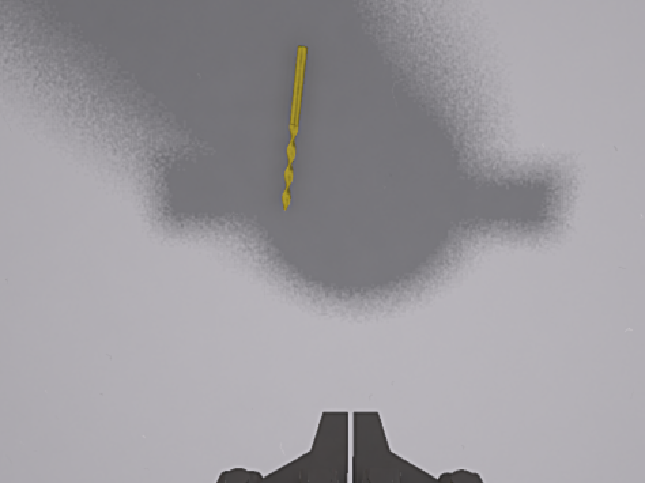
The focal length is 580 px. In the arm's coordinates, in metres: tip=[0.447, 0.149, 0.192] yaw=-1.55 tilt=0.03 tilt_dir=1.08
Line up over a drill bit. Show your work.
Drill bit: pixel (294, 120)
Spot straight below the gripper: (360, 227)
Error right in the picture ≈ -0.026 m
Error up in the picture ≈ 0.045 m
Picture right, in the arm's axes = (cos(yaw), sin(yaw)) = (cos(-1.55), sin(-1.55)) = (0.021, -1.000)
Picture up, in the arm's axes = (-sin(yaw), cos(yaw)) = (1.000, 0.021)
Move = error right × picture right + error up × picture up = -0.026 × (0.021, -1.000) + 0.045 × (1.000, 0.021) = (0.044, 0.027) m
New position = tip + move = (0.447, 0.149) + (0.044, 0.027) = (0.491, 0.176) m
Distance to move = √(0.044² + 0.027²) = 0.052 m
Already lined up (within 0.02 m)? 0.052 ≥ 0.02, so no
